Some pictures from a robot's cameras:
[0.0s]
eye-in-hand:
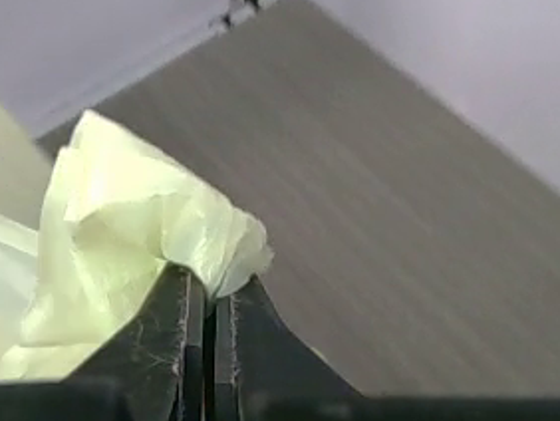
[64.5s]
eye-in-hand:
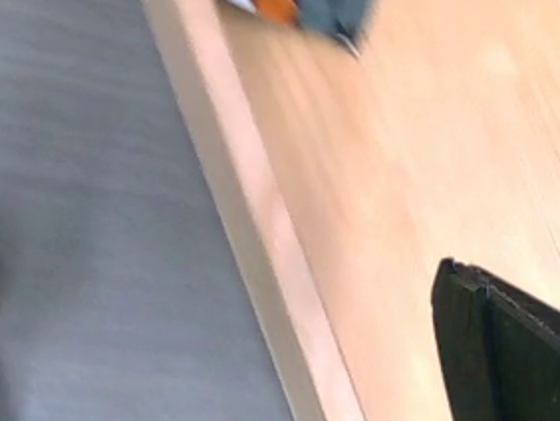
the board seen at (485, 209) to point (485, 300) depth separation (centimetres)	27.6
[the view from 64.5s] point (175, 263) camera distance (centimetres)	36.3
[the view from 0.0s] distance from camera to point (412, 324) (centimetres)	45.3
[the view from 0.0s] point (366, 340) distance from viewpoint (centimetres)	45.1
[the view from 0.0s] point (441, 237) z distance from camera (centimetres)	48.4
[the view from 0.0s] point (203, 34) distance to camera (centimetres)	66.0
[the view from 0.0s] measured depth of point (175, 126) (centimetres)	56.7
